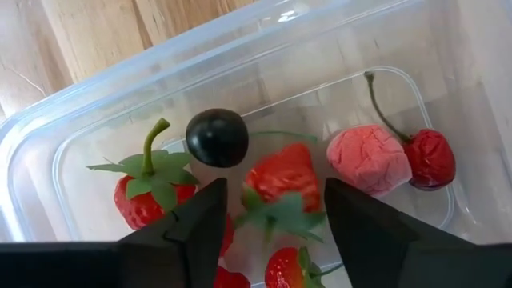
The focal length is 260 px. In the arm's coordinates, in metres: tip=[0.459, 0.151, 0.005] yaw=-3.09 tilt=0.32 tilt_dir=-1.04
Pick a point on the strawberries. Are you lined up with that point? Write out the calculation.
Strawberries: pixel (282, 178)
Going straight down, the gripper lands at: (281, 191)
Error right in the image: about 0.000 m
Error up in the image: about 0.008 m
Image right, in the arm's axes = (cos(yaw), sin(yaw)) = (cos(-3.09), sin(-3.09)) = (-0.999, -0.052)
Image up, in the arm's axes = (-sin(yaw), cos(yaw)) = (0.052, -0.999)
Move = error right * image right + error up * image up = 0.000 * (-0.999, -0.052) + 0.008 * (0.052, -0.999) = (0.000, -0.008) m
Goal = tip + move = (0.459, 0.151) + (0.000, -0.008) = (0.459, 0.143) m
Distance to move = sqrt(0.000^2 + (-0.008)^2) = 0.008 m
Lined up (within 0.02 m)? 0.008 < 0.02, so yes
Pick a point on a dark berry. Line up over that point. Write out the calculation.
Dark berry: pixel (217, 138)
Going straight down, the gripper lands at: (281, 191)
Error right in the image: about -0.024 m
Error up in the image: about 0.023 m
Image right, in the arm's axes = (cos(yaw), sin(yaw)) = (cos(-3.09), sin(-3.09)) = (-0.999, -0.052)
Image up, in the arm's axes = (-sin(yaw), cos(yaw)) = (0.052, -0.999)
Move = error right * image right + error up * image up = -0.024 * (-0.999, -0.052) + 0.023 * (0.052, -0.999) = (0.025, -0.022) m
Goal = tip + move = (0.459, 0.151) + (0.025, -0.022) = (0.484, 0.129) m
Distance to move = sqrt(0.025^2 + (-0.022)^2) = 0.033 m
Lined up before moving (within 0.02 m)? 0.033 >= 0.02, so no
